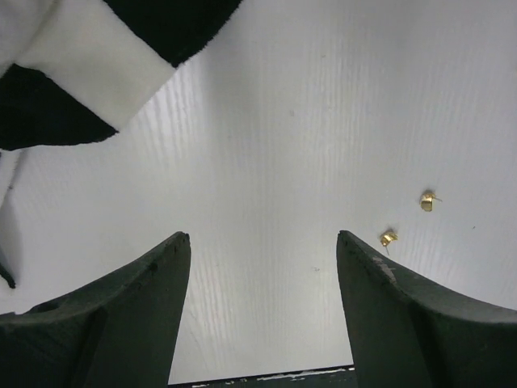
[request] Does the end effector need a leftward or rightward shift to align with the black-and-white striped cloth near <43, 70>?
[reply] Left.
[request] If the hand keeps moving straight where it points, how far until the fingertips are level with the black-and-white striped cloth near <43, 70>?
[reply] Roughly 8.8 centimetres.
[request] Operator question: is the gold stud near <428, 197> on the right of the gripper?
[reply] yes
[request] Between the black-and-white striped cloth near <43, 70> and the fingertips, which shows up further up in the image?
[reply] The black-and-white striped cloth near <43, 70> is further up in the image.
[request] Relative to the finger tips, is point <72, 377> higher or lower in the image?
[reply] In the image, point <72, 377> appears lower than the finger tips.
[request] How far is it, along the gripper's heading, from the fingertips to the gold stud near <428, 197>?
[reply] It's 8.8 centimetres.
